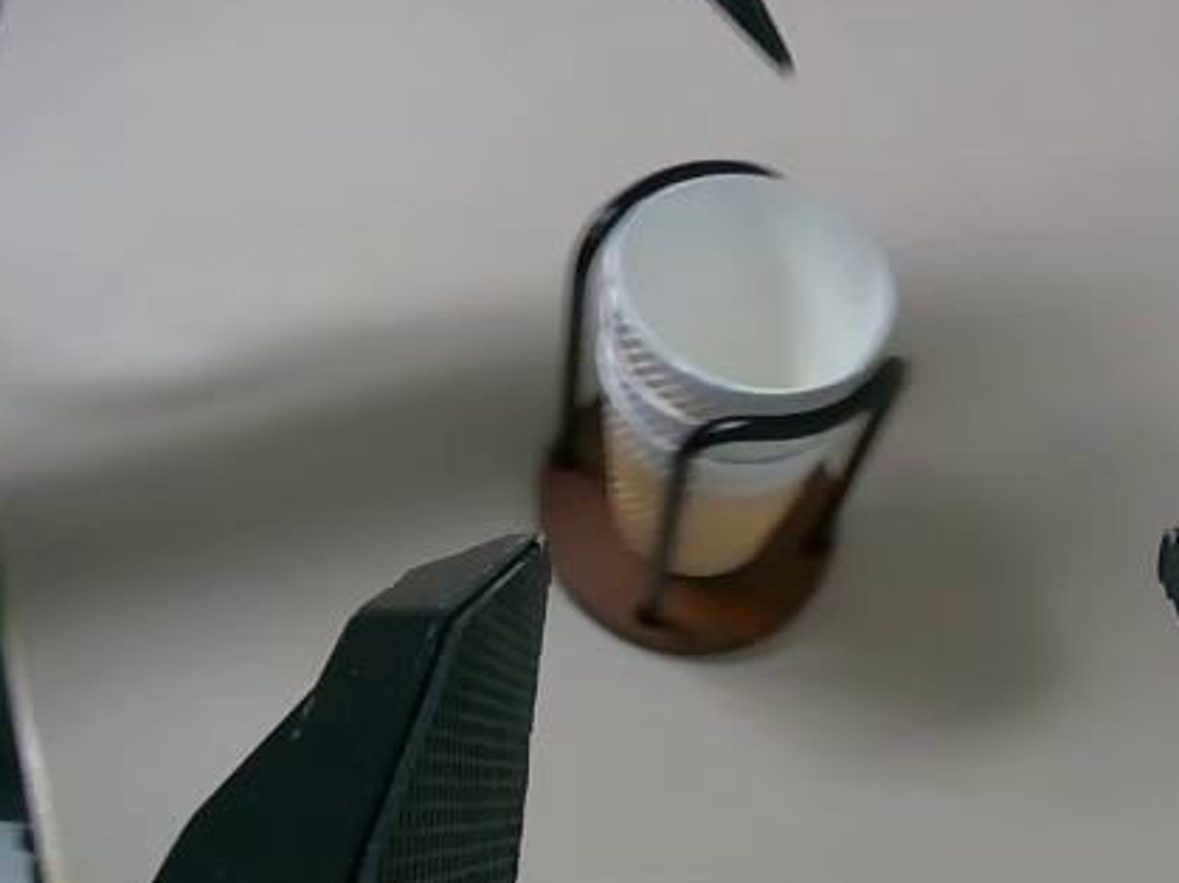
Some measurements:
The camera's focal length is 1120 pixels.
**Could you tell me whether the top cup would fit into a gap 10 centimeters wide? Answer yes or no.**
Yes.

**What's nearer the camera in this picture, the top cup or the holder?**
top cup

**Work out how far the top cup at (749, 299) is from the holder at (676, 614). I need it in centimeters. Leave out the unit.**
12.7

